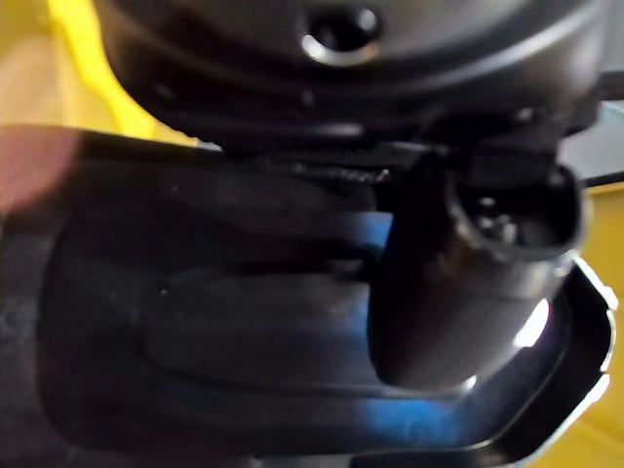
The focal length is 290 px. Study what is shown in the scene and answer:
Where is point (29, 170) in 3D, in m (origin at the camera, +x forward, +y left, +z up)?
(0.092, 0.094, 0.026)

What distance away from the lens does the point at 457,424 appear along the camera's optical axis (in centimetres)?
13.3

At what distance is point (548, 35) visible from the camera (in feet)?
0.135

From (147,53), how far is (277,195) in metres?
0.060

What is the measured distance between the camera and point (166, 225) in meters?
0.105

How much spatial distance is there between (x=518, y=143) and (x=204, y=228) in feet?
0.316

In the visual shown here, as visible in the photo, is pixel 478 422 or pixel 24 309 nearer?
pixel 24 309

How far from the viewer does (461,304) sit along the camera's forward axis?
0.063m

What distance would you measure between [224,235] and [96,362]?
0.061 metres

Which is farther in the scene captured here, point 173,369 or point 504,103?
point 173,369

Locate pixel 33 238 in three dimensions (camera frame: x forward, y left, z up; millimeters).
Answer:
(96, 96, 4)

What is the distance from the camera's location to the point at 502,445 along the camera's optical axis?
0.455 ft

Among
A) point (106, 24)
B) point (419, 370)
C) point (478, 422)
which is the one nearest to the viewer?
point (106, 24)

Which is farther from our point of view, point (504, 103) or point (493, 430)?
point (493, 430)

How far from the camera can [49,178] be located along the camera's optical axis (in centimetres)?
9.5

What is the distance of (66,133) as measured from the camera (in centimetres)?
9.4

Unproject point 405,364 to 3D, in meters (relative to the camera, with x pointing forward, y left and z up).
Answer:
(0.086, -0.023, -0.033)

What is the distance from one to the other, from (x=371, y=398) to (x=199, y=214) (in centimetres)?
9.8

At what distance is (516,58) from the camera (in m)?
0.043

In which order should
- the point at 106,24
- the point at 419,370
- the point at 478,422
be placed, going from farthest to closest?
the point at 478,422
the point at 419,370
the point at 106,24

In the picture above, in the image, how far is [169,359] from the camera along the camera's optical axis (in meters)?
0.106

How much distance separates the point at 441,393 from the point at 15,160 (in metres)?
0.178

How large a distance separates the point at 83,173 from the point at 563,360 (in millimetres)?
222
